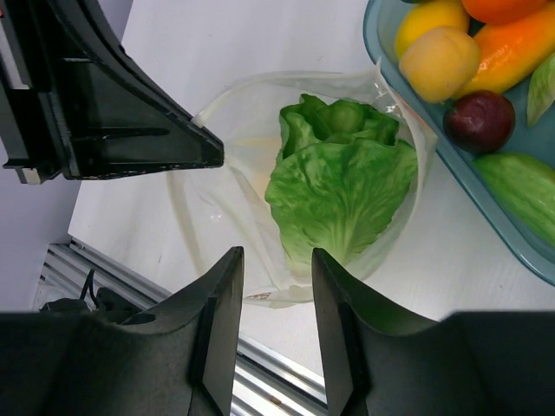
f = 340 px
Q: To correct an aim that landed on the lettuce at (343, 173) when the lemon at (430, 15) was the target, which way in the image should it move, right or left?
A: right
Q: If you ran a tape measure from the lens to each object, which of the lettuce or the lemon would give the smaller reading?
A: the lettuce
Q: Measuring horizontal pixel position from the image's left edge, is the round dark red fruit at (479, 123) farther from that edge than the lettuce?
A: yes
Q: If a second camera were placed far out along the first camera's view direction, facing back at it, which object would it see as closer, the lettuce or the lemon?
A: the lemon
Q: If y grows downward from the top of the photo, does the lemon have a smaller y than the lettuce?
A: yes
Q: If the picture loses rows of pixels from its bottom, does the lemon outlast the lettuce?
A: yes
